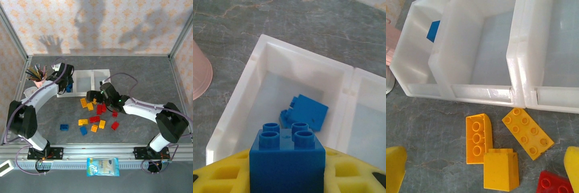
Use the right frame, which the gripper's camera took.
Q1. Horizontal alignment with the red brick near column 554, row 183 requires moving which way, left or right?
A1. right

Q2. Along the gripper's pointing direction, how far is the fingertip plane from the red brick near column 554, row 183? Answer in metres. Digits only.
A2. 0.031

